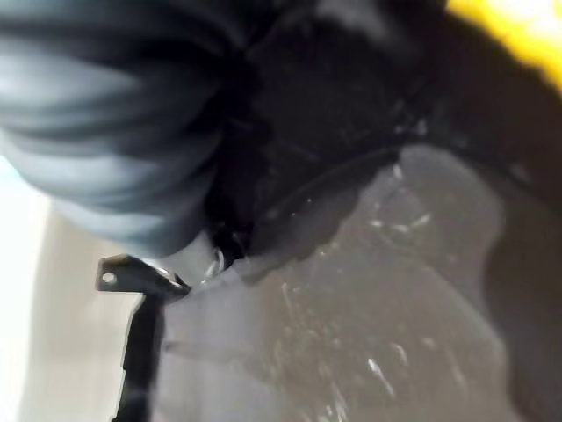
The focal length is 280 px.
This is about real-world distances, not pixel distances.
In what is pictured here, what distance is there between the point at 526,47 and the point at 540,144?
42mm

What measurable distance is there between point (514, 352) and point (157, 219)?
120mm

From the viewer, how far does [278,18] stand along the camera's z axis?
0.310 feet

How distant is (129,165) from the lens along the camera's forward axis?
69 mm

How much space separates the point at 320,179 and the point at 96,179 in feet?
0.28

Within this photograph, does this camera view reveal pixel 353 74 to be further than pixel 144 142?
Yes

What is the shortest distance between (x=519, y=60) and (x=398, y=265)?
0.243 ft

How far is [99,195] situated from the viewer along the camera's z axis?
0.242 feet

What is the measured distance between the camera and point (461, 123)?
3.84 inches

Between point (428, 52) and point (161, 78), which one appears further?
point (428, 52)

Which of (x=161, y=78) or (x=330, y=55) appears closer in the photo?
(x=161, y=78)

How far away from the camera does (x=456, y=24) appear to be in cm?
8.5

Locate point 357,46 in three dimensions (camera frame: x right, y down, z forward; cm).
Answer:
(3.2, -6.2, 9.8)

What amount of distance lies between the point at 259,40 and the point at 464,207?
97 millimetres

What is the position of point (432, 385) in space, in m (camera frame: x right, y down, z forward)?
(0.057, 0.056, 0.097)

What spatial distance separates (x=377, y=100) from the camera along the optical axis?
10.7 centimetres

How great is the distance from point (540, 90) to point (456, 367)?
3.55 inches

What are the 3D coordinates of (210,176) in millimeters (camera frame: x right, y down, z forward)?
(-19, -16, 89)

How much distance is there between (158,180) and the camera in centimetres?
7.6

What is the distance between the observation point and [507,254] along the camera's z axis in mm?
93

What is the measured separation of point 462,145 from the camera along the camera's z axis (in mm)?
101
